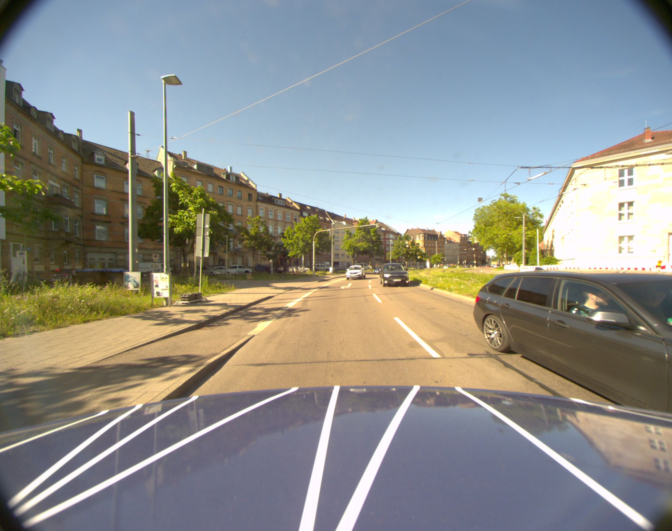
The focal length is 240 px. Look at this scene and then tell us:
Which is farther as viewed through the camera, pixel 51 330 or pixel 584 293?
pixel 51 330

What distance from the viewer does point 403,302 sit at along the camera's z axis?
10072 millimetres

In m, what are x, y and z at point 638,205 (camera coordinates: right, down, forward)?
(30.76, -6.38, 24.06)

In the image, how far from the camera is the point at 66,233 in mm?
26086

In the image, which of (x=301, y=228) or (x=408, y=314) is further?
(x=301, y=228)

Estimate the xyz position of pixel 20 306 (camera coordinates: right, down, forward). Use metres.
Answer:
(-8.04, 0.97, 5.99)

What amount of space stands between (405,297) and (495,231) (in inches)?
1962

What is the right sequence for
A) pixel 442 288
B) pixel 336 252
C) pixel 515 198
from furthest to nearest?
pixel 336 252, pixel 515 198, pixel 442 288

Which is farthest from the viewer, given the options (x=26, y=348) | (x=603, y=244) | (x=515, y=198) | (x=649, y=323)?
(x=515, y=198)

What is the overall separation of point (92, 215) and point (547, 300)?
4731 centimetres

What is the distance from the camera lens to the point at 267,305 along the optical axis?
1068 centimetres

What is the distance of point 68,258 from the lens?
28757 mm

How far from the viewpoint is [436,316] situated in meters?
7.47

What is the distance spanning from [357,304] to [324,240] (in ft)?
109

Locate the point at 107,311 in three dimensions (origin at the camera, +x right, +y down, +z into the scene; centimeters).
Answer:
(-707, 134, 727)

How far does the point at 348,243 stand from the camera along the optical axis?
5914cm

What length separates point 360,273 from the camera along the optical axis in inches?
1078

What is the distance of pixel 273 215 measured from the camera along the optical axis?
56.3 m

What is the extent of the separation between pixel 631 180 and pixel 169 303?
146 feet

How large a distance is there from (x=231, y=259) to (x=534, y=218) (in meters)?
65.1

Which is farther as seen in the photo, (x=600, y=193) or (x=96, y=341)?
(x=600, y=193)

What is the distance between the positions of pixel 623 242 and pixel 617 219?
253cm

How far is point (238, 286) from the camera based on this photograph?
18.5 m
